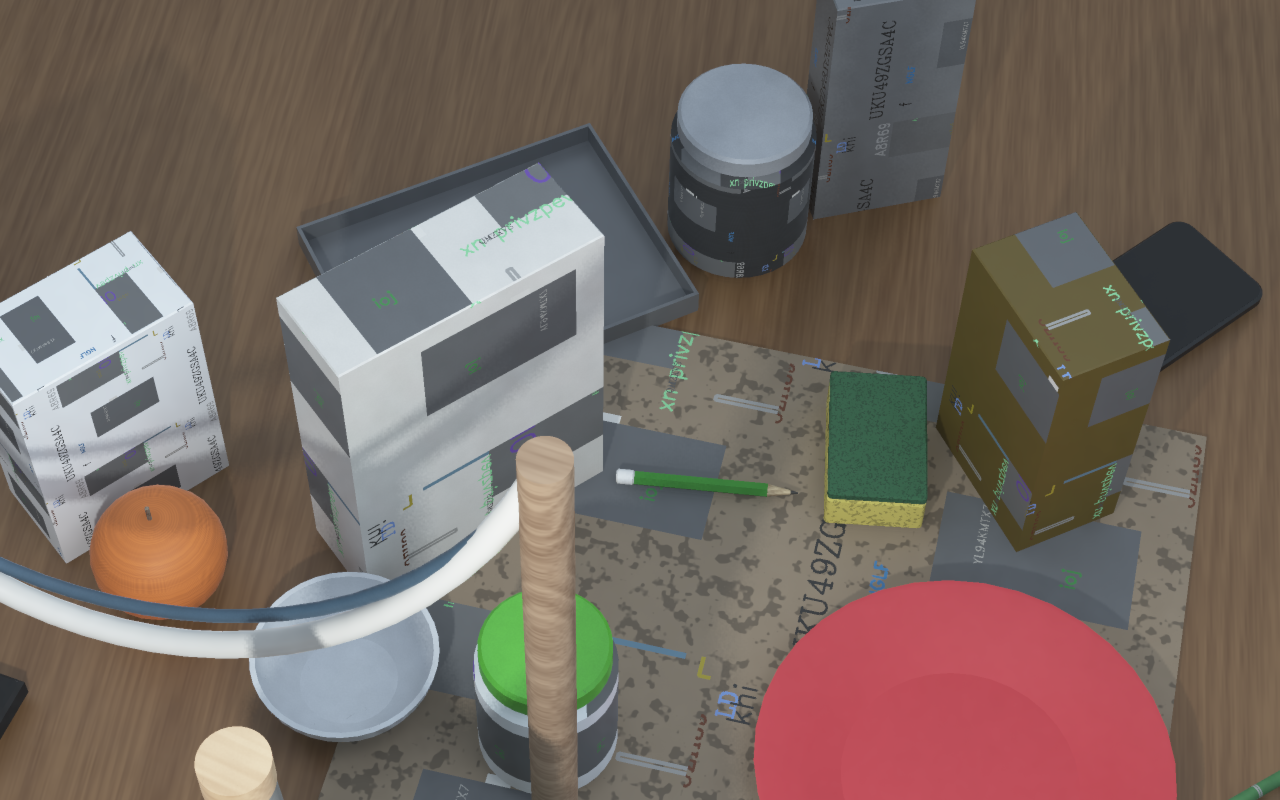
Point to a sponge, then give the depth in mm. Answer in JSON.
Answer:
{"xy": [876, 450], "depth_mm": 1342}

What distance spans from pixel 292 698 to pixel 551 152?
0.413 meters

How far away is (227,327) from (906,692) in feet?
1.512

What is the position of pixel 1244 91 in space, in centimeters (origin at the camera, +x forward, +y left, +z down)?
(155.2, -39.2, -20.0)

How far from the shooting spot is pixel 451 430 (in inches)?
48.74

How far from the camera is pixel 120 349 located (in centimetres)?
123.2

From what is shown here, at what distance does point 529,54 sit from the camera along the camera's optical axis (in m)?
1.561

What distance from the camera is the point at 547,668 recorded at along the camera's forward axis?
96.0 cm

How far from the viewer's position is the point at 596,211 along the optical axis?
1.481 metres

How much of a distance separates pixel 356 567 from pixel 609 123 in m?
0.375

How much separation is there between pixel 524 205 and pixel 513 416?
123mm

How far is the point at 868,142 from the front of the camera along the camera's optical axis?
4.707ft

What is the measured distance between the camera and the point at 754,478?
136.8 cm

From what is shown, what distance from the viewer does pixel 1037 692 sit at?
128.3 centimetres

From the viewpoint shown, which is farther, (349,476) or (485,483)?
(485,483)

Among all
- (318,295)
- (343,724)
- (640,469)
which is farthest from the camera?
(640,469)

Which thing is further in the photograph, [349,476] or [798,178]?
[798,178]

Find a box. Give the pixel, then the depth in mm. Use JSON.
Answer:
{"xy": [1048, 379], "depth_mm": 1223}

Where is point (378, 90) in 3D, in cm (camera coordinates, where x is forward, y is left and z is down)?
(154.1, 16.8, -19.9)
